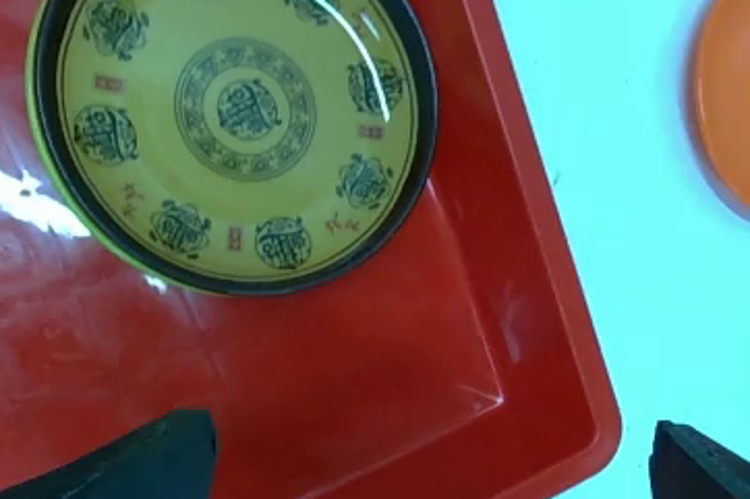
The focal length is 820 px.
> Which image direction, left or right, takes a centred tool away from the yellow-motif plate at 233,81?
Right.
> Does hugging the left side of the frame give more or less clearance from the yellow-motif plate at 233,81 than hugging the right side?
Less.
